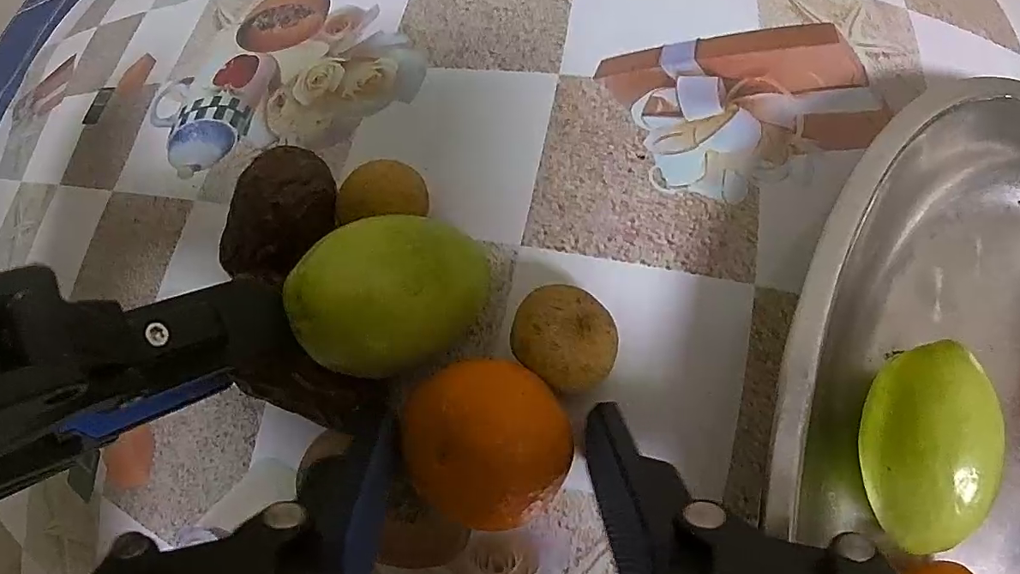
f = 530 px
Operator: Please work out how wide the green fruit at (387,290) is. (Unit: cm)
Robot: 4.8 cm.
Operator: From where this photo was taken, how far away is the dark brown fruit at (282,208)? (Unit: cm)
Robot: 13.9 cm.
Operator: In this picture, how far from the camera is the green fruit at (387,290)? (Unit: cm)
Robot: 10.9 cm.
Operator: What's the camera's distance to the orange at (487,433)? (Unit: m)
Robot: 0.102 m.
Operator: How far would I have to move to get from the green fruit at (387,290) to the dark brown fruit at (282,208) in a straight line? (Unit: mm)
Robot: 52 mm.
